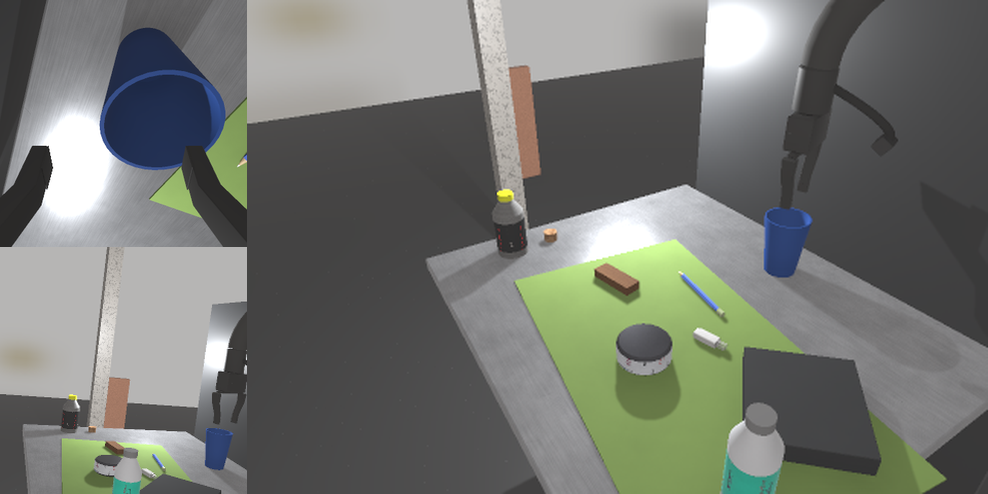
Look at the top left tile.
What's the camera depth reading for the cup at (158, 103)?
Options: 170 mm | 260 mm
260 mm
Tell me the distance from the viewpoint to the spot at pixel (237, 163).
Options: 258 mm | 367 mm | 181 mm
367 mm
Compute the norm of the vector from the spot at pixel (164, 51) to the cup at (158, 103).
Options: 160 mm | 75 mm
75 mm
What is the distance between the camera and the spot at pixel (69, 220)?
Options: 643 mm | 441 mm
441 mm
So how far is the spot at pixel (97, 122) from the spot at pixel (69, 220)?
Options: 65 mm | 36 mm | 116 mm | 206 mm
206 mm
